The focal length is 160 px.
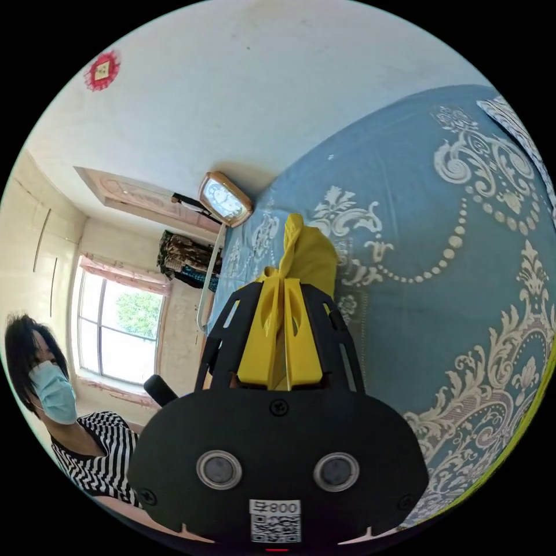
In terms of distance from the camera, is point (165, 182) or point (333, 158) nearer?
point (333, 158)

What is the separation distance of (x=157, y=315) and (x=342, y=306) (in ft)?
11.982

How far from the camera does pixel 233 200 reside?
0.948 meters

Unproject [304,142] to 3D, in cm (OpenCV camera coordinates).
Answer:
(10.6, -58.5, 52.6)

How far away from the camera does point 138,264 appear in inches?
94.41

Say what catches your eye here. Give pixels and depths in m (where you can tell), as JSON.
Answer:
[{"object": "bed cover", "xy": [440, 278]}, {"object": "headboard", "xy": [226, 200], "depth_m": 0.983}, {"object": "yellow shirt", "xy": [310, 255]}, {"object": "window", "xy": [119, 330]}]

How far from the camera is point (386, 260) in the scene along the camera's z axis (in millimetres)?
258

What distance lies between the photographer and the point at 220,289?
44.01 inches

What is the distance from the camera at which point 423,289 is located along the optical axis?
0.191m

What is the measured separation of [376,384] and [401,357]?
6.2 cm

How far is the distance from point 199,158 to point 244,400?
3.523 feet

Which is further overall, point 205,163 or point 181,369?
point 181,369

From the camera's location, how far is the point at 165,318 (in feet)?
9.016

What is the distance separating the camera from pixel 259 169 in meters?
0.751

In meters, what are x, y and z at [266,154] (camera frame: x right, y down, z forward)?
(-0.061, -0.612, 0.633)

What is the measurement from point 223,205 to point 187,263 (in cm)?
150.3

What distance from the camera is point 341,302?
1.048 ft

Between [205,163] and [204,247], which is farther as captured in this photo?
[204,247]
